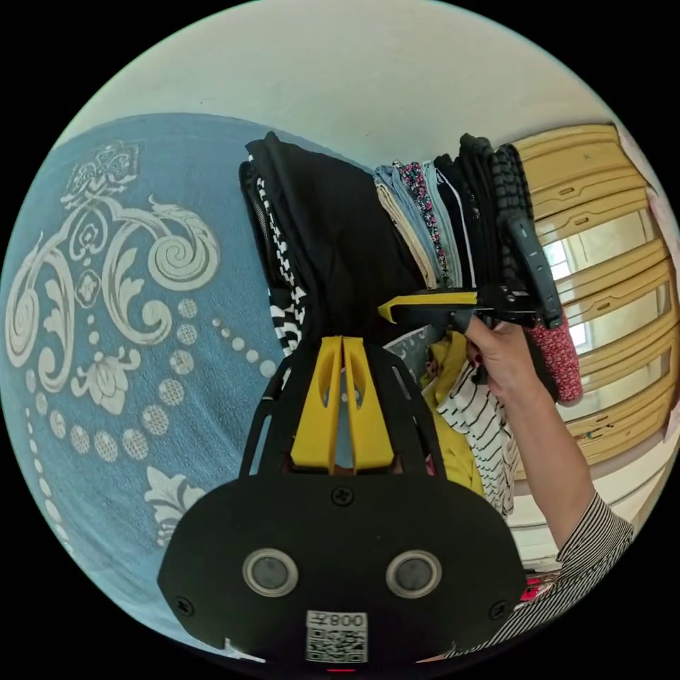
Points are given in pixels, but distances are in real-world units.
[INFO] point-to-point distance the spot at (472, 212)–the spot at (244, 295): 43 cm
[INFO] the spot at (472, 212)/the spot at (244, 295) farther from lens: the spot at (472, 212)
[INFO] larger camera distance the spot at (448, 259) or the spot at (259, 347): the spot at (448, 259)
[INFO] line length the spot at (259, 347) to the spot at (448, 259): 38 cm
